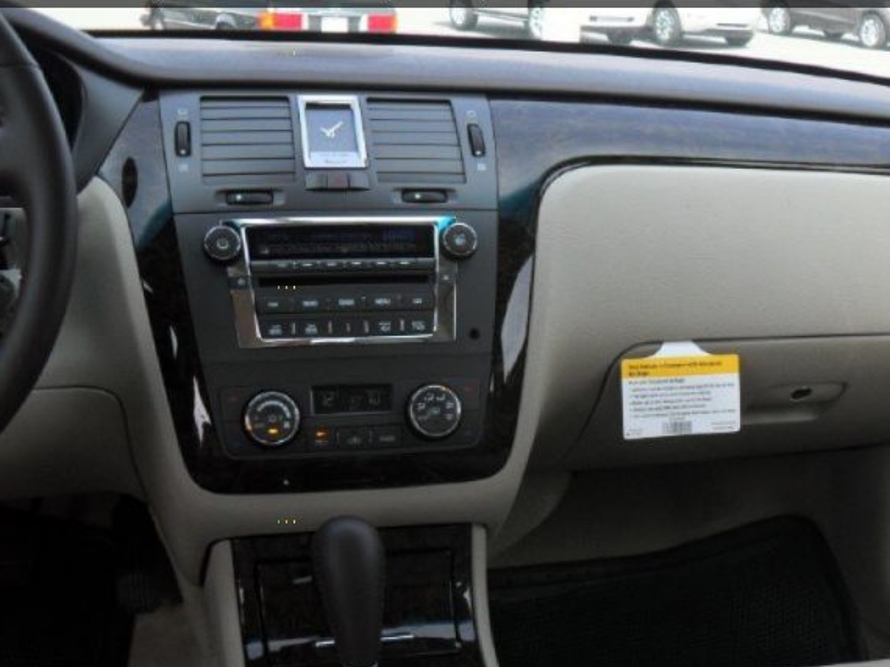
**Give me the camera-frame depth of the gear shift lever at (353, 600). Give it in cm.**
It's roughly 199.1 centimeters from the lens.

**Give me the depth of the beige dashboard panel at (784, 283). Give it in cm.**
It's roughly 223.7 centimeters from the lens.

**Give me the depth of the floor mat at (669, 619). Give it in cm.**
It's roughly 266.4 centimeters from the lens.

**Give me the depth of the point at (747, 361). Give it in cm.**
It's roughly 228.2 centimeters from the lens.

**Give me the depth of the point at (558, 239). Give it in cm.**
It's roughly 212.9 centimeters from the lens.

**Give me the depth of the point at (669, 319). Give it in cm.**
It's roughly 220.3 centimeters from the lens.

